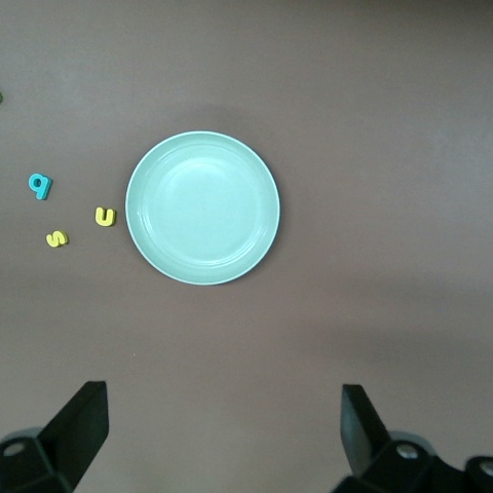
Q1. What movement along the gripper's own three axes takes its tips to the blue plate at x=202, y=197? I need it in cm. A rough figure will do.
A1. Left: 5 cm, up: 8 cm, forward: 38 cm

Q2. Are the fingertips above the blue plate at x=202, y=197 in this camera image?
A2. No

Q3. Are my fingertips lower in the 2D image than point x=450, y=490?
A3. No

